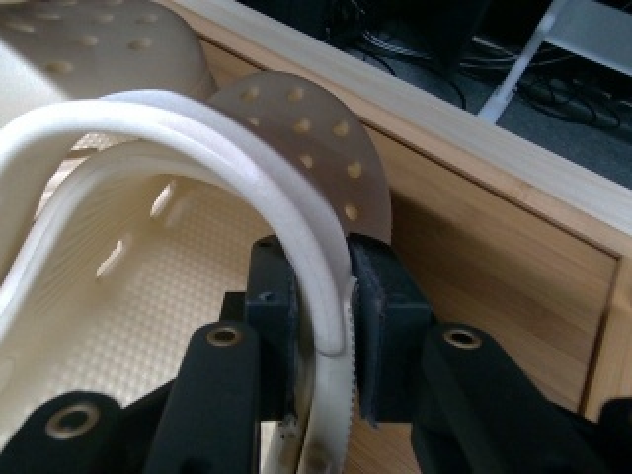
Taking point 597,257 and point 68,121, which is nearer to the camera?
point 68,121

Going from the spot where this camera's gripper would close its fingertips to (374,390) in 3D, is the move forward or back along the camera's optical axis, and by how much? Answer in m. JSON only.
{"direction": "back", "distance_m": 0.036}

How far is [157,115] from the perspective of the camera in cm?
7.6

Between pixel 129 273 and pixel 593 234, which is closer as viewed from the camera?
pixel 129 273

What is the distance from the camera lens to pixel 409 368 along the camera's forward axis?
76 millimetres

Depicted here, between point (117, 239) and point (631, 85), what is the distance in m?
2.407

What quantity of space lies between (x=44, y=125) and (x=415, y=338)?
0.077 m

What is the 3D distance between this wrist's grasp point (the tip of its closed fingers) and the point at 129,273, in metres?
0.086

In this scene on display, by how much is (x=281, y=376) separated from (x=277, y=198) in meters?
0.031

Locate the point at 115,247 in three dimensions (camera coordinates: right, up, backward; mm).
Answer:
(-76, -4, -156)

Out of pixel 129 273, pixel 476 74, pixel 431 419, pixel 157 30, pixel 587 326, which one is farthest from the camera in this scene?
pixel 476 74

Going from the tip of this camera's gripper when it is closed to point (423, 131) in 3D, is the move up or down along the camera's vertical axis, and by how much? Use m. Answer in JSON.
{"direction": "up", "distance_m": 0.077}

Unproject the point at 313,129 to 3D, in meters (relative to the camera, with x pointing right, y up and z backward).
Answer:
(-0.001, 0.040, -0.161)

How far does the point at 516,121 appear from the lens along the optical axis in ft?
6.035

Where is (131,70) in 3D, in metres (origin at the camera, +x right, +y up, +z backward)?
(-0.074, 0.067, -0.164)

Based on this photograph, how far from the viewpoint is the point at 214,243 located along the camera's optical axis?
17.8 cm

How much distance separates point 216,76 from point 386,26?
1.993 meters

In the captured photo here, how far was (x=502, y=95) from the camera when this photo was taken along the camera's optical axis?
5.940 feet

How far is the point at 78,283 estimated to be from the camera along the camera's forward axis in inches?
5.26

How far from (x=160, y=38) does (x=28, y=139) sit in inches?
5.16

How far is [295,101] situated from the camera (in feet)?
0.547

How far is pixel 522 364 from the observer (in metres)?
0.200

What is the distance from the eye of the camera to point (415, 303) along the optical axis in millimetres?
74

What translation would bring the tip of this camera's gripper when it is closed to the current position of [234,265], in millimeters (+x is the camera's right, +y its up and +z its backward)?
(-32, -5, -63)

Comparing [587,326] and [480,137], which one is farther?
[480,137]

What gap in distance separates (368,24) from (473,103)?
598 mm

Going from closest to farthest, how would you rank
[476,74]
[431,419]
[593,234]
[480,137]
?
[431,419]
[593,234]
[480,137]
[476,74]
